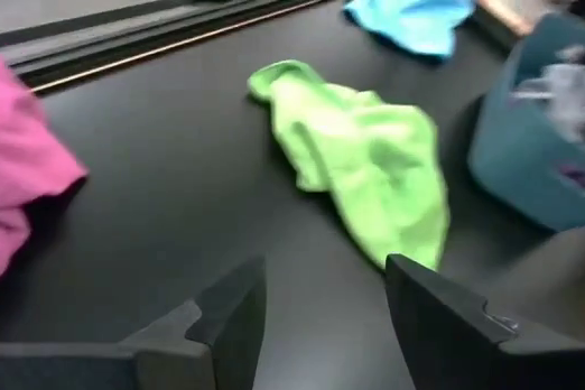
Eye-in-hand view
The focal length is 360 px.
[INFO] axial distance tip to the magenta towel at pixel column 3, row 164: 147 millimetres.
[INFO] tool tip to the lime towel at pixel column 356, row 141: 271 millimetres.
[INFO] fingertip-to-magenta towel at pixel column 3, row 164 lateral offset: Left: 213 millimetres.
